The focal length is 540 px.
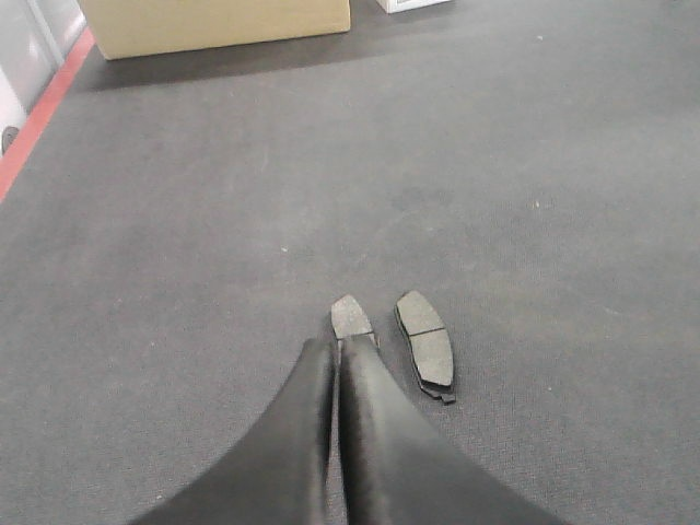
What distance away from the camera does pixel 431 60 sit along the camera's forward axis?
0.82 metres

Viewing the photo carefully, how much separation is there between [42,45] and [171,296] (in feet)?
2.25

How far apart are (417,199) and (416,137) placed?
122 millimetres

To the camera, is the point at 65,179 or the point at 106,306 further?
the point at 65,179

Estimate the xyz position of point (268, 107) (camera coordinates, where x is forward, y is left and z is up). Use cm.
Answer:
(77.8, 9.8, 18.8)

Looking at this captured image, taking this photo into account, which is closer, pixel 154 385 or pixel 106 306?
pixel 154 385

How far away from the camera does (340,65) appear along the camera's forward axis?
0.85m

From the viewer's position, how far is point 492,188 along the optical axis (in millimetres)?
591

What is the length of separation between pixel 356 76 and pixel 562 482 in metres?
0.62

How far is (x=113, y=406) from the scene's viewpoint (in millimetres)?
447

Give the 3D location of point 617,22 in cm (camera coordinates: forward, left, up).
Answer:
(84.5, -43.4, 33.5)

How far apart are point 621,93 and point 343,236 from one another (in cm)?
42.3

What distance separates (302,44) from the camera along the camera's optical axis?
3.011 feet

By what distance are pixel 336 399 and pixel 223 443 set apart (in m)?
0.34

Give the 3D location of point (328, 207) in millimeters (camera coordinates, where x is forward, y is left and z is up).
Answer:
(601, 9, 35)

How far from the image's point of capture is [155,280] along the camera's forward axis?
547 millimetres

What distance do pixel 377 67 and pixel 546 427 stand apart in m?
0.60

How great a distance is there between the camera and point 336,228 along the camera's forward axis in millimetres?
575

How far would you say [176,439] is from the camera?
42.1 cm

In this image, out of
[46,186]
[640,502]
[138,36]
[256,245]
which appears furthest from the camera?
[138,36]

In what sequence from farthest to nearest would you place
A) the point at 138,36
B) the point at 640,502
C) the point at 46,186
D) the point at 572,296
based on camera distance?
the point at 138,36
the point at 46,186
the point at 572,296
the point at 640,502

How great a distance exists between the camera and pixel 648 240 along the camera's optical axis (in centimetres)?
51.0

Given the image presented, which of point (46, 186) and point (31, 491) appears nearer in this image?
point (31, 491)
